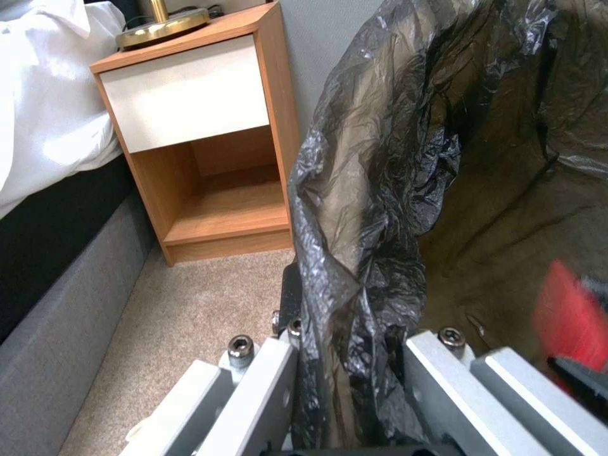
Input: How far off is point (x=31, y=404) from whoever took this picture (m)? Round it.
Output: 0.51 metres.
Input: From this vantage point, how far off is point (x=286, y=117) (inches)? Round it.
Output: 30 inches.
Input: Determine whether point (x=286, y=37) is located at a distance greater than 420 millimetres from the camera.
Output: Yes.
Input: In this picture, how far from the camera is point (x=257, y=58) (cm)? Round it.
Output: 59 centimetres.
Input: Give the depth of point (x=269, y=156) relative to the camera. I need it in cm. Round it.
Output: 99 centimetres.
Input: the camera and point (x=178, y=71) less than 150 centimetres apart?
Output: Yes.
